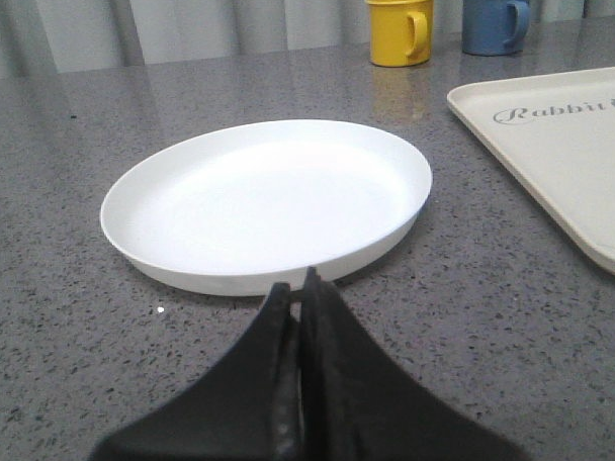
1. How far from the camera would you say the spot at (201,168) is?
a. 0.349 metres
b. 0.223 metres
a
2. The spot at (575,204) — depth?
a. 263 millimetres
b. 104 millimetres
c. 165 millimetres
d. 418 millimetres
a
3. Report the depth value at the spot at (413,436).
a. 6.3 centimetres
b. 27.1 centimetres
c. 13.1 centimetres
a
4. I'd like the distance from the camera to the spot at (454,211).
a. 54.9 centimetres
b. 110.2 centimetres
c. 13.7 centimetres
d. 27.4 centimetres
d
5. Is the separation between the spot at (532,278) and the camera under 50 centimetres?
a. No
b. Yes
b
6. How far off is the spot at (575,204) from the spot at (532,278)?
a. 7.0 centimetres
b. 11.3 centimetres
a
